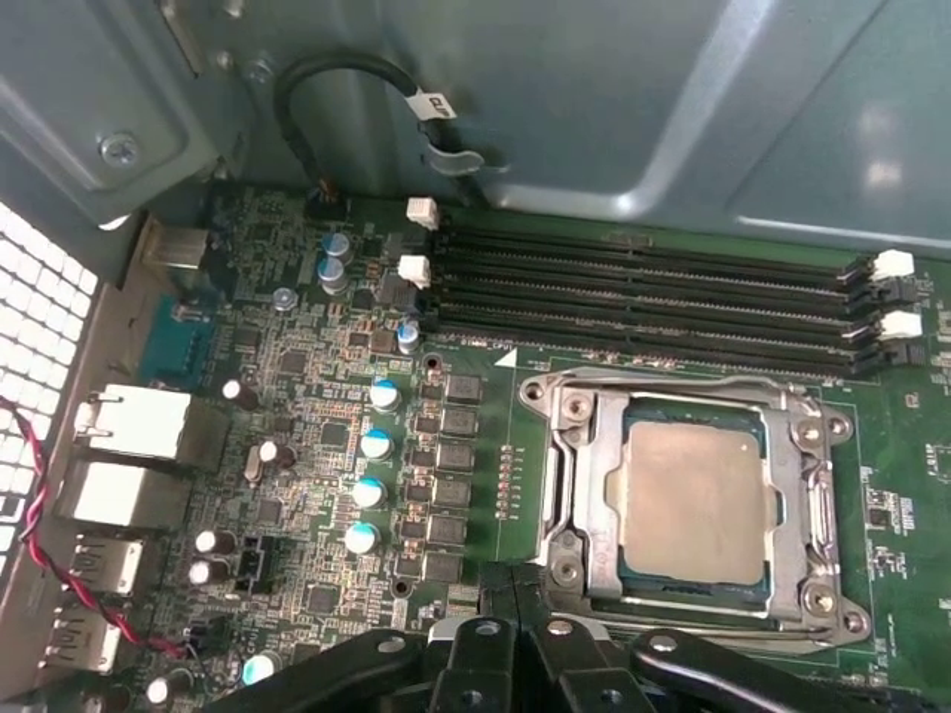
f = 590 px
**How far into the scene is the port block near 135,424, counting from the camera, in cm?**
14.6 centimeters

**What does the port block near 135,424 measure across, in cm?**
1.7 centimeters

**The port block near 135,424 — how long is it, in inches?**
1.4 inches

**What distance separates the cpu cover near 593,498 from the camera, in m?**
0.166 meters

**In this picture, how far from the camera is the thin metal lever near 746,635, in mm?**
160 millimeters

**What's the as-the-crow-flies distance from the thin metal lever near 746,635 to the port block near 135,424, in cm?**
17.0 centimeters

